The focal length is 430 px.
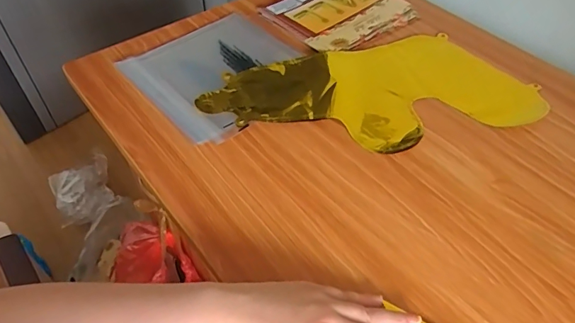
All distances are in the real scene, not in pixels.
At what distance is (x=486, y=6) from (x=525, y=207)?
68.2 cm

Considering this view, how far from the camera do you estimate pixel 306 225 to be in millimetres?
434

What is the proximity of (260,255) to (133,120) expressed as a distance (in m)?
0.245

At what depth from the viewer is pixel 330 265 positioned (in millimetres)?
406

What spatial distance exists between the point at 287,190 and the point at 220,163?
0.083m

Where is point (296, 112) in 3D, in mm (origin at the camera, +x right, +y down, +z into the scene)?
(11, -60, 528)

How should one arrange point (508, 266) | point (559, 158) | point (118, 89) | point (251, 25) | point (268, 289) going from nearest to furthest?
point (268, 289) → point (508, 266) → point (559, 158) → point (118, 89) → point (251, 25)

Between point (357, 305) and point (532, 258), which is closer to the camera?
point (357, 305)

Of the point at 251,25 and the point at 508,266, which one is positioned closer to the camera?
the point at 508,266

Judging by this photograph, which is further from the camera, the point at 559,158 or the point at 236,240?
the point at 559,158

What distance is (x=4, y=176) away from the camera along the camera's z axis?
1.394m

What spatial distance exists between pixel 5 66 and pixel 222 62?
129.4cm

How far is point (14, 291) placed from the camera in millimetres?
361

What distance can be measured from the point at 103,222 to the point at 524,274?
3.581 ft

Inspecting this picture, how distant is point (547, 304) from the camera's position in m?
0.385

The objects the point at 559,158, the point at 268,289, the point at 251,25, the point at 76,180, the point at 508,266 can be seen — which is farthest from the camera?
the point at 76,180

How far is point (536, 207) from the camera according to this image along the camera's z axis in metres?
0.453

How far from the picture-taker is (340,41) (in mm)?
624

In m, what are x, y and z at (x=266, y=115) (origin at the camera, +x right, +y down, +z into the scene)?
(-0.025, -0.056, 0.521)

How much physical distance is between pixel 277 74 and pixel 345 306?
1.098ft

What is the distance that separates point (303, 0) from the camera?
696 mm

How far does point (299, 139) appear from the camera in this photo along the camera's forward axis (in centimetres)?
50.4

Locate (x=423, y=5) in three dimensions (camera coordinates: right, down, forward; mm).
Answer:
(228, -263, 719)
